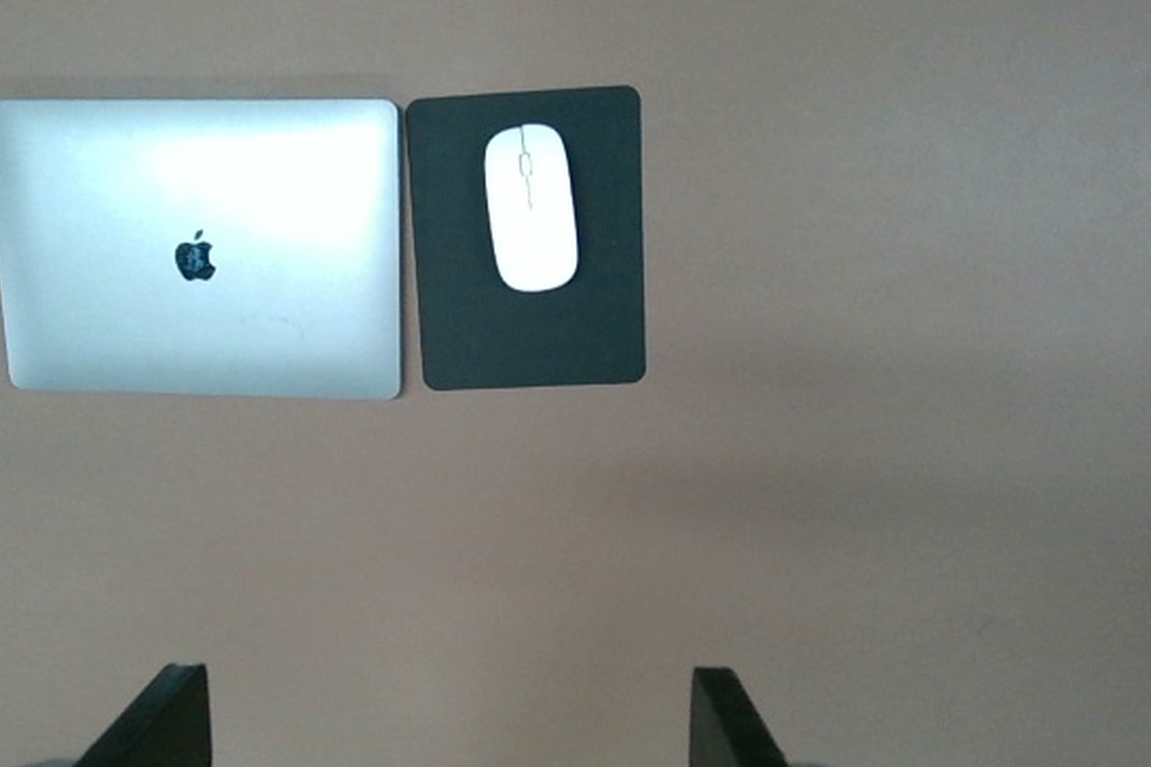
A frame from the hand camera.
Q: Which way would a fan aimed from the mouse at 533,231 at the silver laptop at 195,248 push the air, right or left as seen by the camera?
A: left
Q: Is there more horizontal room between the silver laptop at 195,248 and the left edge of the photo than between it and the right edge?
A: no
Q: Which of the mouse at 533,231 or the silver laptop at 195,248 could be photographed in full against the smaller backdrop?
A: the mouse
